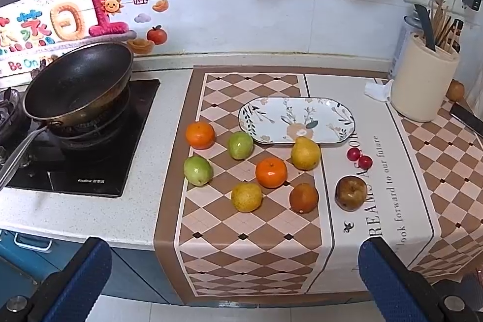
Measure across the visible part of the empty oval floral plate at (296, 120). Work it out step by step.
True size: about 28.6 cm
Edge pixels: (237, 120), (355, 120)
Size in the image = 355 - 237 = 118 px
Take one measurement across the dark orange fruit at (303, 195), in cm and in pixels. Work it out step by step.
True size: about 5.7 cm
Edge pixels: (303, 182), (303, 213)
Size in the image = 213 - 182 = 31 px
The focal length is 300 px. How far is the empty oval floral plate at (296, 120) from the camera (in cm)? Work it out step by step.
Depth = focal length * true size / size in the image = 300 * 28.6 / 118 = 72.7 cm
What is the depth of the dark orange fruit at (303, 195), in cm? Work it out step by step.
Depth = focal length * true size / size in the image = 300 * 5.7 / 31 = 55.2 cm
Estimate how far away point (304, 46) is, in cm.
83.7
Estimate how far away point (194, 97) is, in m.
0.80
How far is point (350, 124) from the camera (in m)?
0.68
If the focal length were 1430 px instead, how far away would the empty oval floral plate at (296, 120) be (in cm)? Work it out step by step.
Depth = focal length * true size / size in the image = 1430 * 28.6 / 118 = 346.6 cm
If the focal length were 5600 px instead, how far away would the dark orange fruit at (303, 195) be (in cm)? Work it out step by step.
Depth = focal length * true size / size in the image = 5600 * 5.7 / 31 = 1029.7 cm
